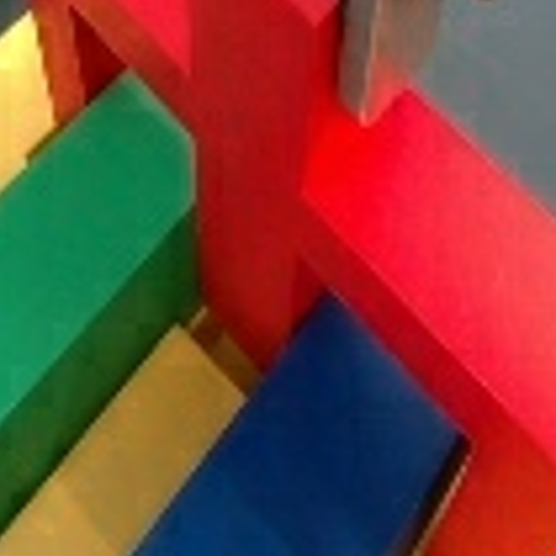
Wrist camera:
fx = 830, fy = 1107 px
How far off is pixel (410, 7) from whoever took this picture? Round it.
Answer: 13 centimeters
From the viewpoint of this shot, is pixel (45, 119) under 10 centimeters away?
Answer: No
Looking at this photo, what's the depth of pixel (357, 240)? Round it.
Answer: 15 centimeters
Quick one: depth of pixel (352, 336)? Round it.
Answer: 18 centimeters
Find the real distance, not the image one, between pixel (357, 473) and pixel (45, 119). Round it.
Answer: 13 centimeters
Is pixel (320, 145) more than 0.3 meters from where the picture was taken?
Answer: No
